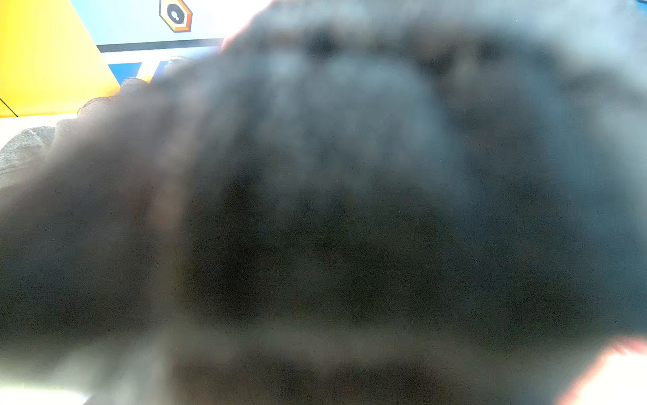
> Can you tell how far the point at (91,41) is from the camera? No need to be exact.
Looks like 14 in.
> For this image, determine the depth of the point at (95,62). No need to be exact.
About 14 in from the camera.
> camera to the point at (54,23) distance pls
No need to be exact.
That's 13 in.
